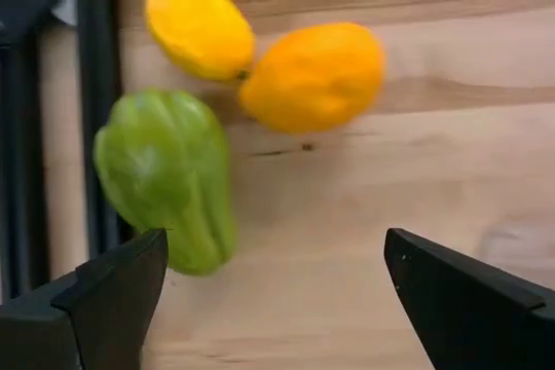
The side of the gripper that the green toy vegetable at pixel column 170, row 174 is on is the left.
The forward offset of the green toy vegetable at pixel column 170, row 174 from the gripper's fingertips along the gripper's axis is 0.05 m.
